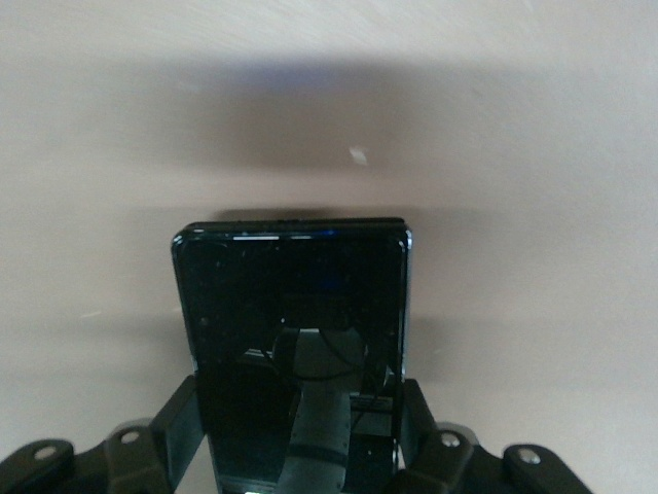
- I need to know: is the spot at pixel (333, 117) nearer the camera than the spot at pixel (624, 467) is? Yes or no?
= Yes
- Could you check which is nearer to the camera, the spot at pixel (154, 427) or the spot at pixel (624, 339)?
= spot at pixel (154, 427)
- Camera-to-spot at pixel (524, 147) range? In centimeters, please.
= 13.3
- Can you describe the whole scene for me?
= A glossy black rectangular device, probably a phone, sits between two black gripper fingers. Its shiny face shows a reflection of equipment, and behind it is a pale, plain surface with soft dark shadows or reflections.
- From this vantage point, how far off is the phone at (293, 329)? In centimeters, please.
= 12.7
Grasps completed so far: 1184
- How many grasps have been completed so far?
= 1184 grasps
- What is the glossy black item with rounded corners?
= Most likely a smartphone
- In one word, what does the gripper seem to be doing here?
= Grasping
